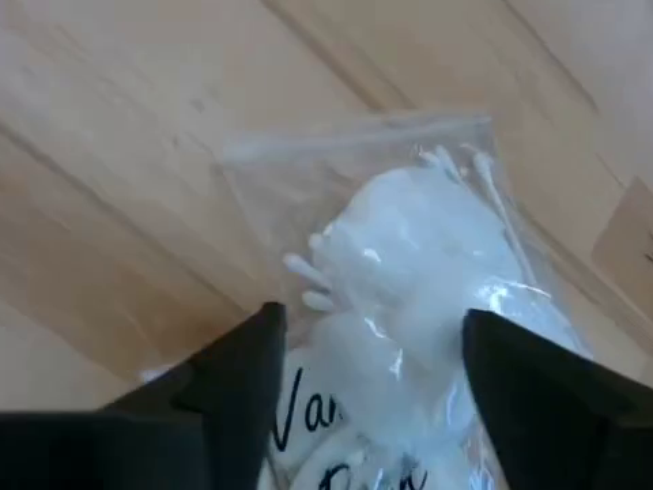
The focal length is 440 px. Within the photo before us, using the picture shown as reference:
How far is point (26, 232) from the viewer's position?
0.117 metres

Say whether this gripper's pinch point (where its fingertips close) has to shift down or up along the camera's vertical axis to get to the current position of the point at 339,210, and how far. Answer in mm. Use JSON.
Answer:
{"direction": "up", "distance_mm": 30}

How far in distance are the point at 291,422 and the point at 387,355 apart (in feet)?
0.099

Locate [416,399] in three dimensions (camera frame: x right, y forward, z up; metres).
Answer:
(0.023, 0.113, -0.040)

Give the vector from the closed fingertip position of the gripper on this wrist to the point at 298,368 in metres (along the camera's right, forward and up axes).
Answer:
(-0.019, 0.010, -0.014)

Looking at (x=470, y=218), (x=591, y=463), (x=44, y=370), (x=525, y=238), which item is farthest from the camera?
(x=525, y=238)

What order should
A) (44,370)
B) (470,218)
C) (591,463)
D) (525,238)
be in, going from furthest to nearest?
(525,238) → (470,218) → (44,370) → (591,463)

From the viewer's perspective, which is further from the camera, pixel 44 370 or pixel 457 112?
pixel 457 112

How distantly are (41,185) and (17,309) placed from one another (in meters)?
0.033

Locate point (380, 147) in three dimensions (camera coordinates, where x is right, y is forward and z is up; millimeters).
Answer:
(18, 148, 33)

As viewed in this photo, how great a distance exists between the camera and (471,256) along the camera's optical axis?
5.06 inches

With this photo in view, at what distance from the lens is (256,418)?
0.081 metres

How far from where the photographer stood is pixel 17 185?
0.383 feet

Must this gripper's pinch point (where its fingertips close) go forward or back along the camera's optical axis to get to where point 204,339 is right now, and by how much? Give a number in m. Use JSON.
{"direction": "forward", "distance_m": 0.020}

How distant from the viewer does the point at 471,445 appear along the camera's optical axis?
0.446 ft

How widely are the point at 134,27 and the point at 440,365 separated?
126 mm

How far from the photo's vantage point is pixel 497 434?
0.087 metres

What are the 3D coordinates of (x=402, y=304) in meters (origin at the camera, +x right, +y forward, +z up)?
(0.020, 0.116, -0.016)

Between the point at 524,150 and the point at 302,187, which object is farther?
the point at 524,150

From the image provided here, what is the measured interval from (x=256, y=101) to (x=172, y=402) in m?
0.100

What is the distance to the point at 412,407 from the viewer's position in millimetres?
113

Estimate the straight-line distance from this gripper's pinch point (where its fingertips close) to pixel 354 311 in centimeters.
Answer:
1.2

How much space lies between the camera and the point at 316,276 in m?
0.129

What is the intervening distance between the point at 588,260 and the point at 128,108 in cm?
17.3

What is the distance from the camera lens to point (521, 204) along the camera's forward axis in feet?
0.538

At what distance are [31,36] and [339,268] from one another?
104 mm

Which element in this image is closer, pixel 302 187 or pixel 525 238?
pixel 302 187
